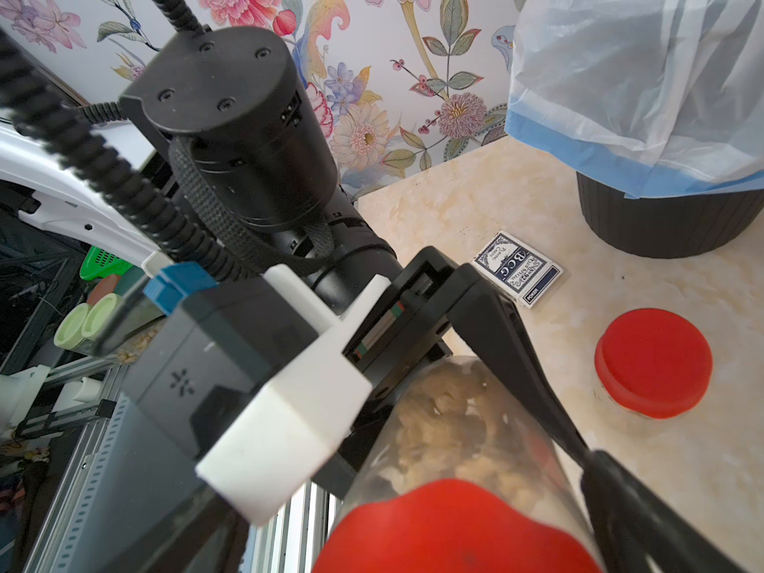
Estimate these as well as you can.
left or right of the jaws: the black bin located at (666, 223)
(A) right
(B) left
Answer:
A
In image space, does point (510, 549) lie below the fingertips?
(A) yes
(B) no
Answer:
A
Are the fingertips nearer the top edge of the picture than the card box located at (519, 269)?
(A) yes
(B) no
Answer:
B
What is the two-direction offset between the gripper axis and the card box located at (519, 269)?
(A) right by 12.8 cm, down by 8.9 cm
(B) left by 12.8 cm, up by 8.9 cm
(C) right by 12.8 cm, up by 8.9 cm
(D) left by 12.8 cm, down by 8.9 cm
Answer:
A
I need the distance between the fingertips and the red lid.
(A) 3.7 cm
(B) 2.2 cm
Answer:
A
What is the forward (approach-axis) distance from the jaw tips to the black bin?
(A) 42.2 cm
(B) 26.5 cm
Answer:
B
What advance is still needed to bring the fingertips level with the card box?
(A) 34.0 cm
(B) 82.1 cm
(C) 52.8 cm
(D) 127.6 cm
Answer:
A
